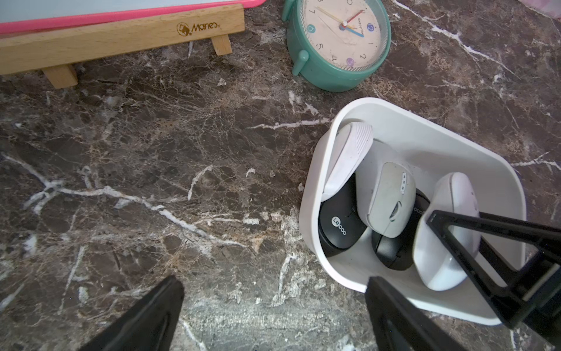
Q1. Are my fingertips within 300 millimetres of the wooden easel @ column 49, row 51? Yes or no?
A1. yes

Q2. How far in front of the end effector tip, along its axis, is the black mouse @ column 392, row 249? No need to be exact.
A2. 4 inches

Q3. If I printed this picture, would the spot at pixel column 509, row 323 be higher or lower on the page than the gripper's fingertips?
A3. lower

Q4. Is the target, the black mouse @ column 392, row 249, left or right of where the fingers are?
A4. right

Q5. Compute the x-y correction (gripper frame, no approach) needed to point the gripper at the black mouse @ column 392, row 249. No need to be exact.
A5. right 5 inches, down 3 inches

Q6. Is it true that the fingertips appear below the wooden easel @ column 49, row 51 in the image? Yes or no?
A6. yes

